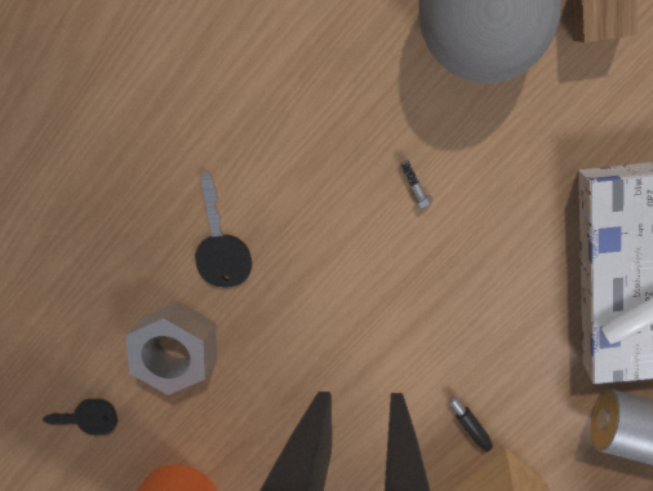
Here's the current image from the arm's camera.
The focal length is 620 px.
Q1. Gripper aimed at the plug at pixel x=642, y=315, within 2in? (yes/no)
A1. No.

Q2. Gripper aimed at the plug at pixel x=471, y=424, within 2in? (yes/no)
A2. No.

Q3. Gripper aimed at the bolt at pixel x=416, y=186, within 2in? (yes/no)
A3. Yes.

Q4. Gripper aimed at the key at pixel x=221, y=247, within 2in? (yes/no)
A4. No.

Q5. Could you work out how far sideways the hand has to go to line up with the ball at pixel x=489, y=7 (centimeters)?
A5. 4cm right.

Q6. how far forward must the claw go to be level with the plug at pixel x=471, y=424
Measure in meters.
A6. 0.17m.

